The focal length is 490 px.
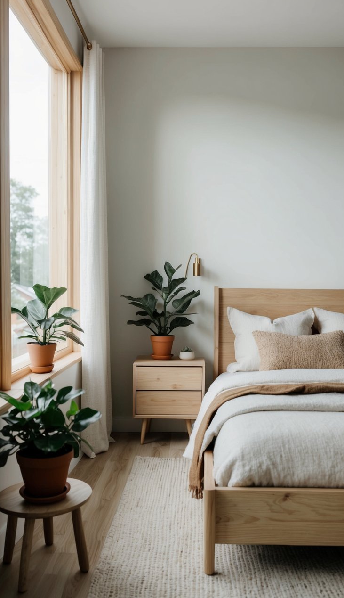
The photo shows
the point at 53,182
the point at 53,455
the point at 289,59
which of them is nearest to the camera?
the point at 53,455

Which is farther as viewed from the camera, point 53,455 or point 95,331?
point 95,331

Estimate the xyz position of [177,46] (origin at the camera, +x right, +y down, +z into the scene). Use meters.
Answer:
(0.04, -1.88, 3.63)

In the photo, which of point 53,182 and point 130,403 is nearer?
point 53,182

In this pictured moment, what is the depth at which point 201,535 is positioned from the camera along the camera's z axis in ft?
7.05

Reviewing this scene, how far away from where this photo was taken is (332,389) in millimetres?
2347

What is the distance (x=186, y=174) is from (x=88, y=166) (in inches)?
33.0

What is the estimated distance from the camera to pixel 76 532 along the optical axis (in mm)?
1818

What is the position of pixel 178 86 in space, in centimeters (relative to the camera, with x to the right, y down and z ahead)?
(5, -160, 366)

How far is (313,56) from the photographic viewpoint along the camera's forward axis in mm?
3631

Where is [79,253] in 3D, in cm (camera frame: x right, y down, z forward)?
(-63, -31, 328)

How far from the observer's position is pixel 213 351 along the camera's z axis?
364cm

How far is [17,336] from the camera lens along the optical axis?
241cm

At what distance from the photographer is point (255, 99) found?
144 inches

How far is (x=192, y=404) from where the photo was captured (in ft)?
10.8

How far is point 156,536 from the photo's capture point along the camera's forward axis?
2.14 metres

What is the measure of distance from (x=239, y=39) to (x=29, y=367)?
273 cm

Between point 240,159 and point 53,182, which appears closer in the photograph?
point 53,182

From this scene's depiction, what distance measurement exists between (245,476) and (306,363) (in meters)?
1.26

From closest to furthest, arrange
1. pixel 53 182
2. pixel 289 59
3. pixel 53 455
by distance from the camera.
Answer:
pixel 53 455
pixel 53 182
pixel 289 59

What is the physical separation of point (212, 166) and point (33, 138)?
57.9 inches

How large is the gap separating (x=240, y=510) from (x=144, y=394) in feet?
5.10

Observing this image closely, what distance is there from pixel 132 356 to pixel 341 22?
2.74 metres
